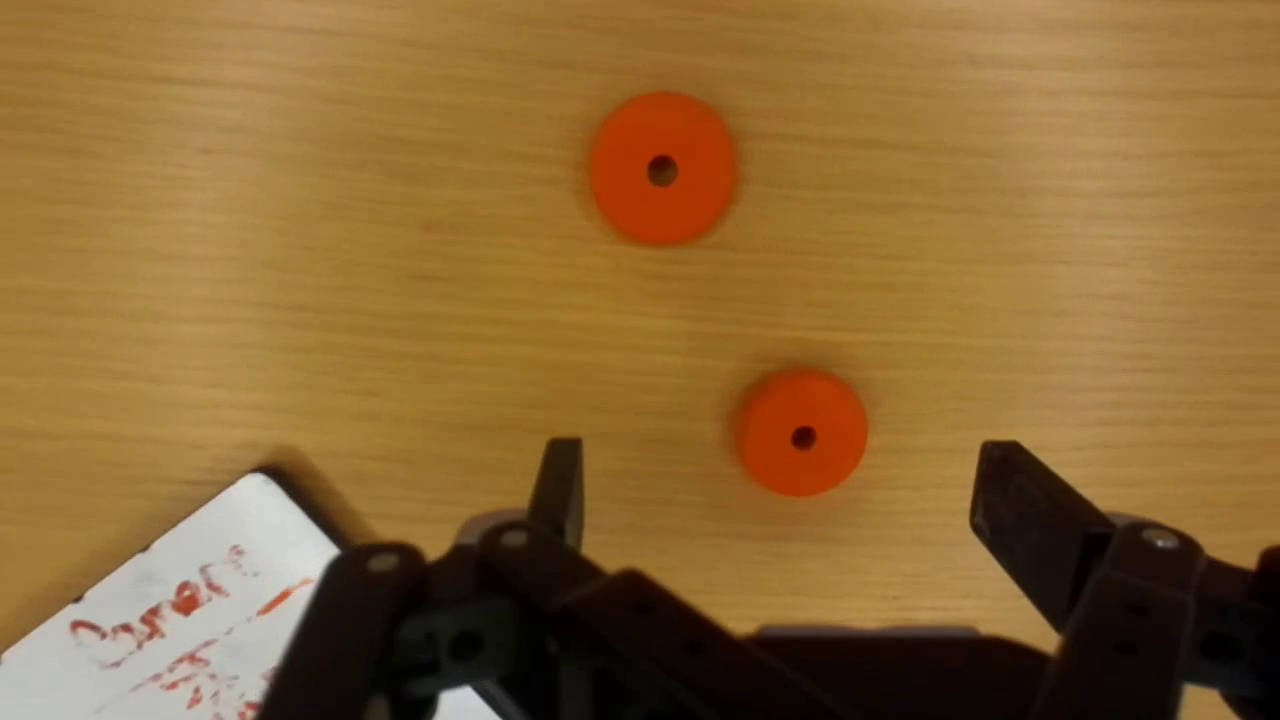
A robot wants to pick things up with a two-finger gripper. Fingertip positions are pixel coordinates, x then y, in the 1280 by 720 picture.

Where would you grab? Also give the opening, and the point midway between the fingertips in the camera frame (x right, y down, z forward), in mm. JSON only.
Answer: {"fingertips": [[615, 271], [709, 56]], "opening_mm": 59, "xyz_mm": [5, -51, 191]}

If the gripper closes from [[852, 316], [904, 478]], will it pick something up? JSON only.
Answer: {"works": false, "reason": "slips"}

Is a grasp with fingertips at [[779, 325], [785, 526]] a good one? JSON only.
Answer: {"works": true}

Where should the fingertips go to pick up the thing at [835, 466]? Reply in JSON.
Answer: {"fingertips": [[711, 480], [889, 374]]}

